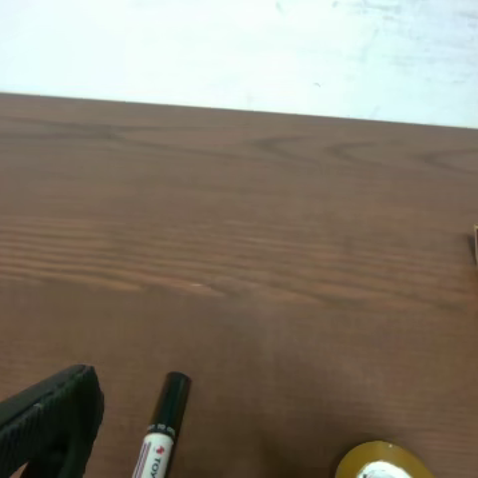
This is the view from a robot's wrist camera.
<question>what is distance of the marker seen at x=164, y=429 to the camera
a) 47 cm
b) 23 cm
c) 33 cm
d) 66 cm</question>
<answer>b</answer>
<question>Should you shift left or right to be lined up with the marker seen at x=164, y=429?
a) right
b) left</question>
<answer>b</answer>
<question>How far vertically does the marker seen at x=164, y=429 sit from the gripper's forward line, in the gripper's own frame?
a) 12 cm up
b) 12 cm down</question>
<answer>b</answer>
